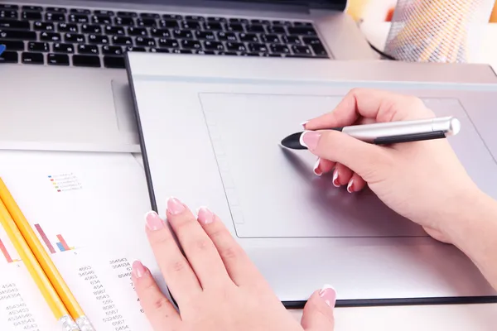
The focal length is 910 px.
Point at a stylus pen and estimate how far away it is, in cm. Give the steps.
Location: (389, 132)
Opposite edges: (282, 141), (459, 126)
Span in the image = sqrt((459 - 282)^2 + (141 - 126)^2) = 178 px
Actual span ≈ 13.5 cm
Depth = focal length * actual span / span in the image = 910 * 13.5 / 178 = 69.0 cm
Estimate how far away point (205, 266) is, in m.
0.642
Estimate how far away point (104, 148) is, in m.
0.738
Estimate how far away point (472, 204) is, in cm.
70.5
